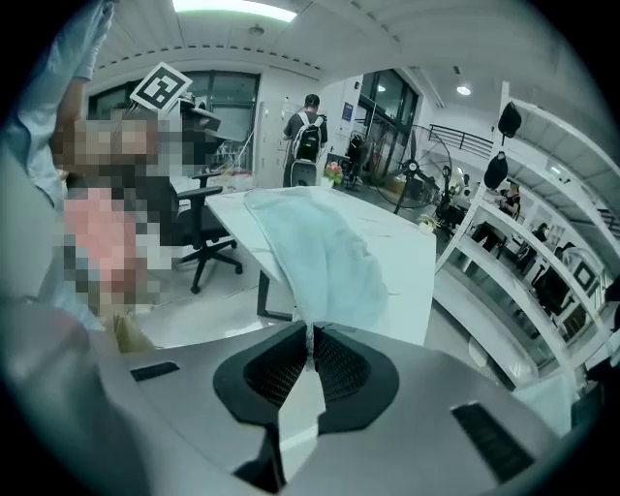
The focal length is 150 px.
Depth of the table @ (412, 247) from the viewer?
39.9 centimetres

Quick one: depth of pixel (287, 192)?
63.8 centimetres

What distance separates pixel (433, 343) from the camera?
85.3 centimetres

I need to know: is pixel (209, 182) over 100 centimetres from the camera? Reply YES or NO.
YES

